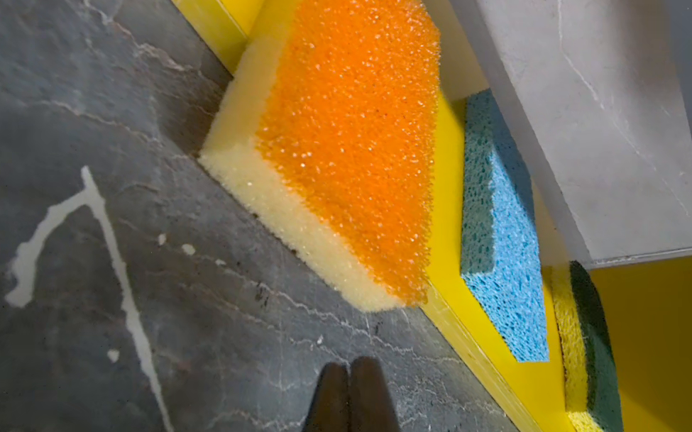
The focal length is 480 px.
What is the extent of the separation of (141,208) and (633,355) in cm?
45.1

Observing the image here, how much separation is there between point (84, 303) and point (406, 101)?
0.332ft

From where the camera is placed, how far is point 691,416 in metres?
0.390

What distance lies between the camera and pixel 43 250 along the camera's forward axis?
8.6 centimetres

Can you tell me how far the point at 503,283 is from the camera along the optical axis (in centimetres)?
21.7

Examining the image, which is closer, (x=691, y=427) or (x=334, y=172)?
(x=334, y=172)

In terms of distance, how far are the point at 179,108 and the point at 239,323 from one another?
0.051m

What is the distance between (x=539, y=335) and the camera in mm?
248

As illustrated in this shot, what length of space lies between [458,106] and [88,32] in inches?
8.24

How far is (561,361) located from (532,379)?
3.21 inches

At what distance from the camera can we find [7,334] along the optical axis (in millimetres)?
81

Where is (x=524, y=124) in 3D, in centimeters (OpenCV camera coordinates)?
(19.7, -9.6, 51.5)

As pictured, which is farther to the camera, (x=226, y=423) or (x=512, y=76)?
(x=512, y=76)

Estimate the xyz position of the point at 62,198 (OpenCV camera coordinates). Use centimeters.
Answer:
(-5.2, -0.4, 9.0)

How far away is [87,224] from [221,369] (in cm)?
4.3

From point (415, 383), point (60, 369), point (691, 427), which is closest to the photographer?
point (60, 369)

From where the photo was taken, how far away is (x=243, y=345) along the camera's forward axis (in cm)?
12.3

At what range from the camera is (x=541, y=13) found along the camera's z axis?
18.48 inches

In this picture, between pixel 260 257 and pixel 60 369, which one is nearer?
pixel 60 369

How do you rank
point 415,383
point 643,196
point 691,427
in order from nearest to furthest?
point 415,383, point 691,427, point 643,196

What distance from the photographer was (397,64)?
5.86 inches

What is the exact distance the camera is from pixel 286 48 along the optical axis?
0.352 feet

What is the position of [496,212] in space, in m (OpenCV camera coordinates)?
(0.072, -0.003, 0.231)
